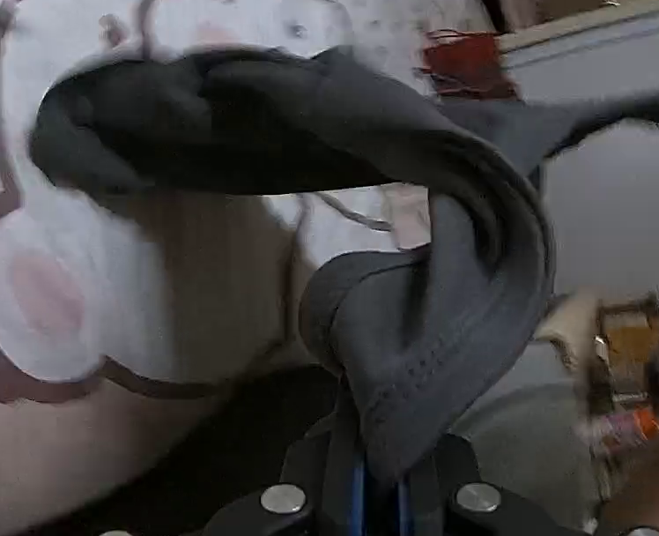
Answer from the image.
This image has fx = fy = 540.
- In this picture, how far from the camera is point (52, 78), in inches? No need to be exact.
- About 11 in.
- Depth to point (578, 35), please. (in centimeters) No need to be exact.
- Roughly 117 cm from the viewpoint.
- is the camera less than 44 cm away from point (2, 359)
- yes
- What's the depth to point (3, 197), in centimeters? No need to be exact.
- Maybe 25 cm.
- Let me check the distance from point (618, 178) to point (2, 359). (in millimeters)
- It comes to 1240 mm.
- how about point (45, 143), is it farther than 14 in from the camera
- no
